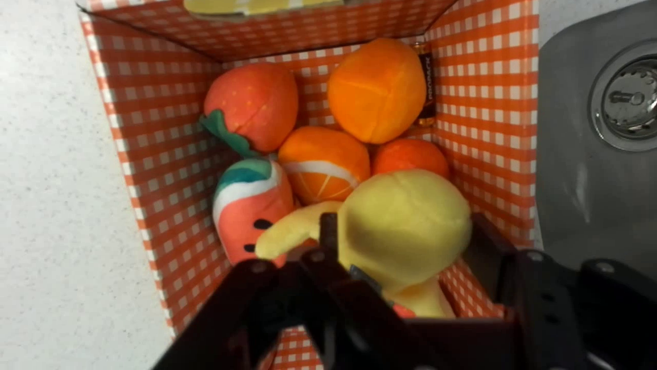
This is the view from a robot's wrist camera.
Q1. Looking at the strawberry plush at (258, 105), how wide is it?
A1. about 4.6 centimetres

Q2. Is the breadth of the orange plush at (377, 89) smaller than 12 centimetres?
A2. yes

Q3. Estimate how far the strawberry plush at (258, 105) lies from the orange-slice plush at (325, 159) in the physical scene.
A3. about 4.5 centimetres

Q4. Which sits further from the lens, the orange-slice plush at (325, 159) or the round pale-yellow plush at (410, 219)?
A4. the orange-slice plush

Q5. Please report the distance between the lens and the watermelon plush at (252, 205).
A5. about 18.7 centimetres

